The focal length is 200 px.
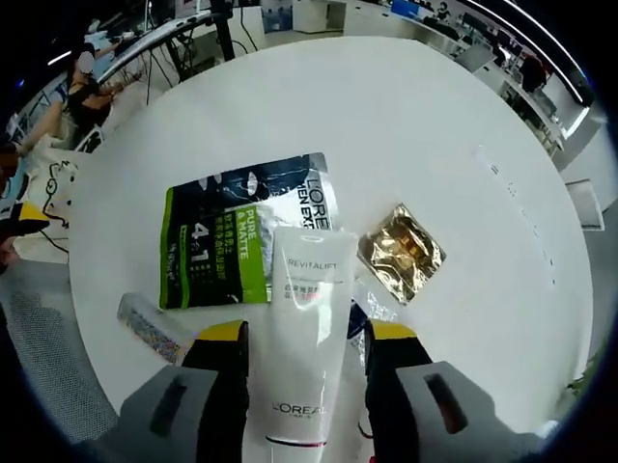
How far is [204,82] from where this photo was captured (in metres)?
0.260

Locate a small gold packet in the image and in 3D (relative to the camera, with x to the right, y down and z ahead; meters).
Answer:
(401, 253), at (0.076, 0.017, 0.150)

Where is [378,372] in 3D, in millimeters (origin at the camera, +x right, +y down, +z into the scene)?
(30, 58, 65)

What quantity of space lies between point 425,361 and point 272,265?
0.113 m

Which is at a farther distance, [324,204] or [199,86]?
[199,86]

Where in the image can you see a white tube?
(303,338)

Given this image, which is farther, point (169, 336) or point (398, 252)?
point (398, 252)

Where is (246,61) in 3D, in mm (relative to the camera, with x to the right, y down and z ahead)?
(-116, -337, 284)

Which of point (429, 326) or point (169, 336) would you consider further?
point (429, 326)

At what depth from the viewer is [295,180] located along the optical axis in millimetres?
170

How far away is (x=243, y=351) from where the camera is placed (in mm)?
80

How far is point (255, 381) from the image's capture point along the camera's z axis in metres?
0.114

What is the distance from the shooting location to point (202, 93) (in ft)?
0.801

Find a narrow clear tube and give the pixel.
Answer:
(152, 326)

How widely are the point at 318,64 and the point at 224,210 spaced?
0.311 meters

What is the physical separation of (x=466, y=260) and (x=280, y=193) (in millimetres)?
184

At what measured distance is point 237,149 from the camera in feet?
0.629

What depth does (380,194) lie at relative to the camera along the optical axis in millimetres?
171

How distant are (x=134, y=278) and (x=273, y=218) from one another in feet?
0.500

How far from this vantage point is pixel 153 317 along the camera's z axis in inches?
4.26
